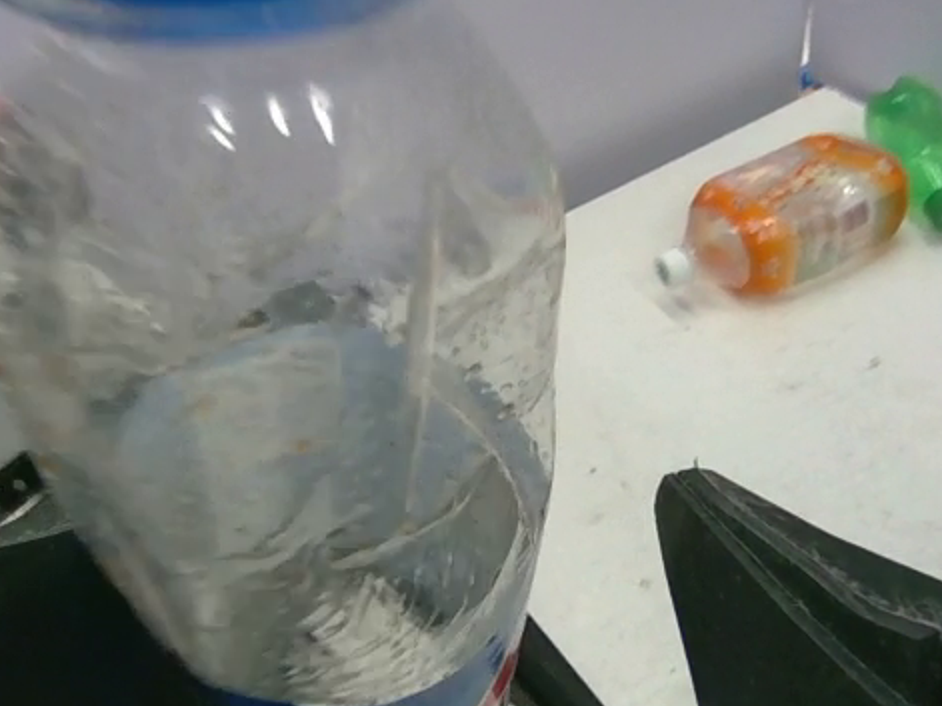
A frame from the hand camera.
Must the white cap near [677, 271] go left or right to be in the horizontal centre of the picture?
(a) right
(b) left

(b)

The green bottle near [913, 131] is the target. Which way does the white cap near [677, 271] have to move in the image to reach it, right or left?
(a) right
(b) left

(a)

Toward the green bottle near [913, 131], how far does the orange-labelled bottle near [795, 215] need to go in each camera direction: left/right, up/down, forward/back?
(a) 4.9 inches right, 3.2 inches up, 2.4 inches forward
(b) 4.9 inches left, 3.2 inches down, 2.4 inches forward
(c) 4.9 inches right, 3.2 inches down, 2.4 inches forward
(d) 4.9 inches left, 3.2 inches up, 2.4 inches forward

(a)

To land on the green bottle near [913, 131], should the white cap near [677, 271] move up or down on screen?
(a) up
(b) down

(a)

